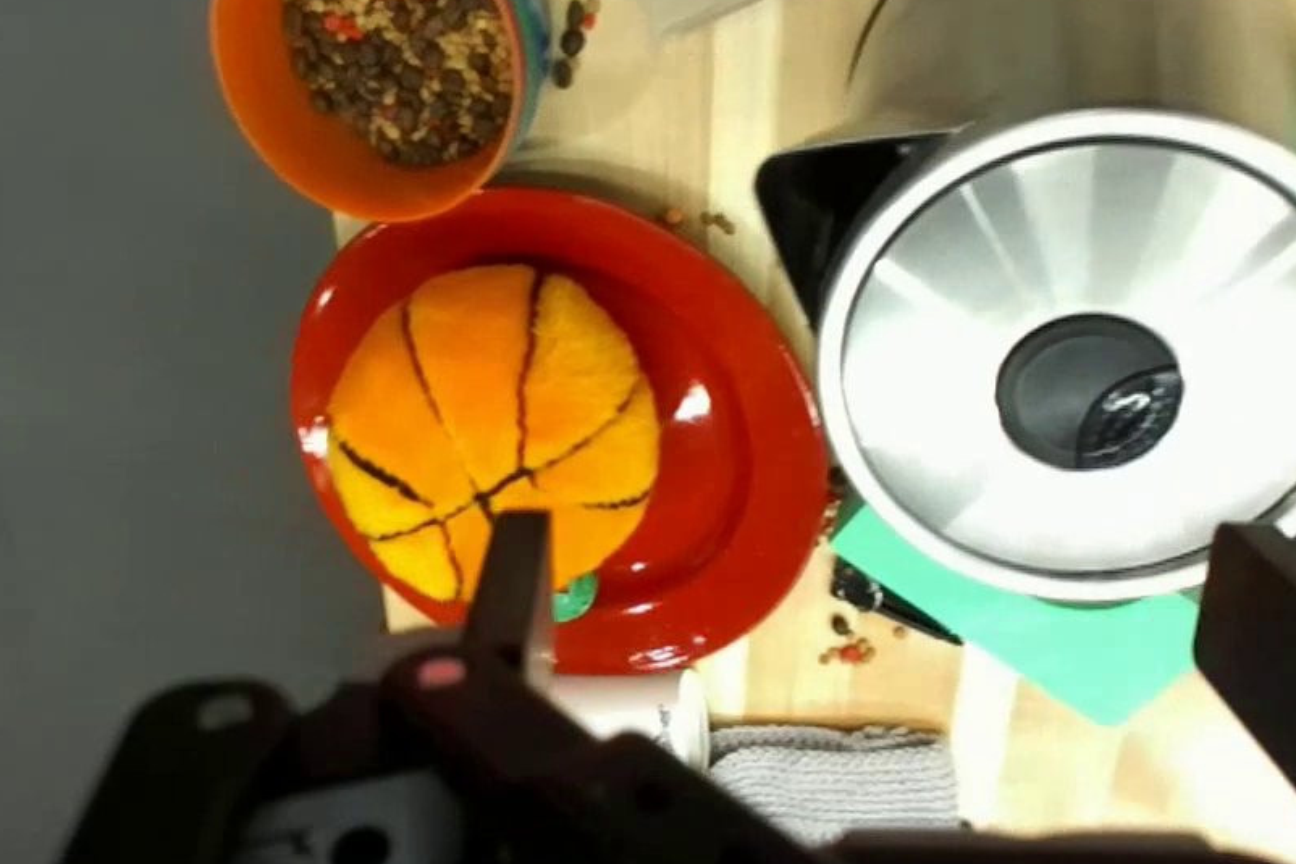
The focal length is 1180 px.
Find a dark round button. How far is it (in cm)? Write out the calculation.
Position in the image: (1088, 393)
Endpoints: (996, 392), (1180, 392)
Size in pixels = 1180 − 996 = 184 px
Physical size ≈ 3.7 cm
Depth = focal length × physical size / size in pixels = 1180 × 3.7 / 184 = 23.7 cm
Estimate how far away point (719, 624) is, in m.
0.573
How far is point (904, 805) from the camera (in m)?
0.616
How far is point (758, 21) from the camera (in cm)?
45.3
